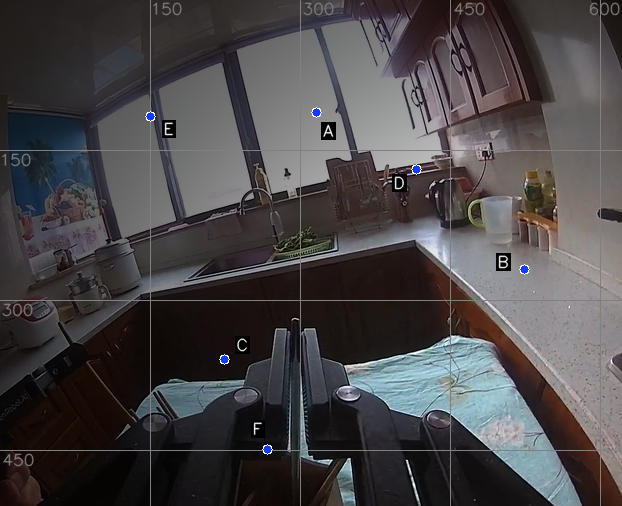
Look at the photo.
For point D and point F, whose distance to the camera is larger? point D
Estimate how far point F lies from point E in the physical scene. 2397 millimeters
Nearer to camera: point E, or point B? point B
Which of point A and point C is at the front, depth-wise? point C
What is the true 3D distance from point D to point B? 1262 millimeters
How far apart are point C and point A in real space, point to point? 1606 millimeters
